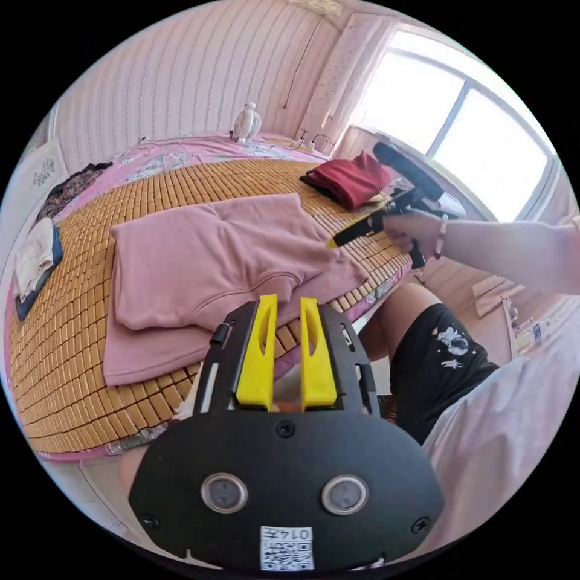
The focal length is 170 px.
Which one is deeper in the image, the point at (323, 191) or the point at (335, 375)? The point at (323, 191), by depth.
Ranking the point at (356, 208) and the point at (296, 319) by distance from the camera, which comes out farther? The point at (356, 208), by depth.
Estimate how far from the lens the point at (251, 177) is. Close to 0.526 m.
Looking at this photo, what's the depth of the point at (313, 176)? That's 0.559 m.
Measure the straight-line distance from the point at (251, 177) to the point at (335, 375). Roughly 0.677 m in a straight line.
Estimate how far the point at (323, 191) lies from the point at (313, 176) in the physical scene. They're about 0.073 m apart.
